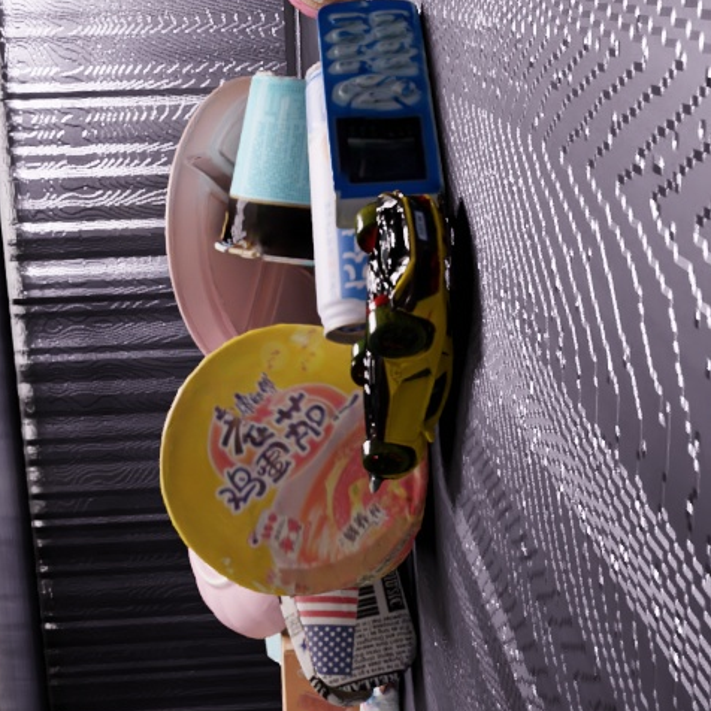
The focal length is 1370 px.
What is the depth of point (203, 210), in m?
1.016
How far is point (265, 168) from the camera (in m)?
0.863
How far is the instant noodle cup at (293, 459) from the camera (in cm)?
73.8
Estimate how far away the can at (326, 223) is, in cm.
66.8
